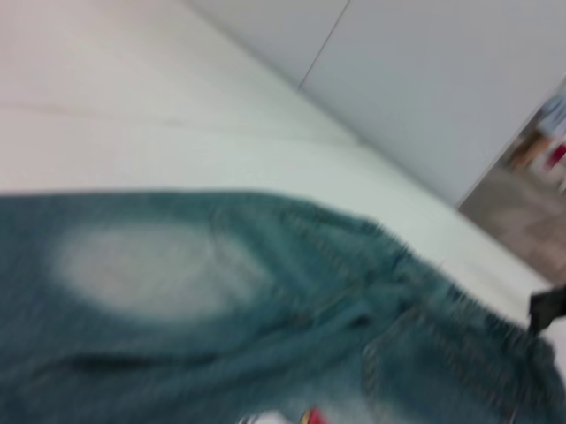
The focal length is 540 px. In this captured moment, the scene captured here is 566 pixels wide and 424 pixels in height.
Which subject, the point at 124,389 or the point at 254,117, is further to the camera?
the point at 254,117

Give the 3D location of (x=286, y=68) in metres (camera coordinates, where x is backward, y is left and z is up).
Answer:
(-1.068, -0.018, 0.292)

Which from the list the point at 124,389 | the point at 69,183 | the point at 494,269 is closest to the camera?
the point at 124,389

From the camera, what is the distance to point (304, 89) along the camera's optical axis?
3.441 ft

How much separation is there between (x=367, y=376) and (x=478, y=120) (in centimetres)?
63.7

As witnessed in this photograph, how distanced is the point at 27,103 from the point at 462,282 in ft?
1.60

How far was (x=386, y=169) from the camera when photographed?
0.89 meters

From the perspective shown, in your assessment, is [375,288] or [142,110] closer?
[375,288]

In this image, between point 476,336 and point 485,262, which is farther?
point 485,262

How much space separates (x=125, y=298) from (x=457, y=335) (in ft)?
0.98

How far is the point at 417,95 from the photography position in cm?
92.8

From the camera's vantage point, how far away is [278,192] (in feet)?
1.86

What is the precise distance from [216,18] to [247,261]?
2.841ft

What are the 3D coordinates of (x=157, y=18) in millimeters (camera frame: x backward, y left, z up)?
(-941, 207, 342)

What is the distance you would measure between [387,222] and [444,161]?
0.30 m

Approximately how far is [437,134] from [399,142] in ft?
0.22

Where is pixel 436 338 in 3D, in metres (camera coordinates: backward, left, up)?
(-0.449, -0.132, -0.102)

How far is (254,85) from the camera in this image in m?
0.91

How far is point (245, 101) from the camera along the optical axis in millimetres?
795

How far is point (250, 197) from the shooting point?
506 millimetres

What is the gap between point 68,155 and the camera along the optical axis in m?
0.41

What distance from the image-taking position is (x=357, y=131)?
99.5cm

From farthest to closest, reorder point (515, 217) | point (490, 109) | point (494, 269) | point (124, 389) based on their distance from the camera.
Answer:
point (515, 217)
point (490, 109)
point (494, 269)
point (124, 389)
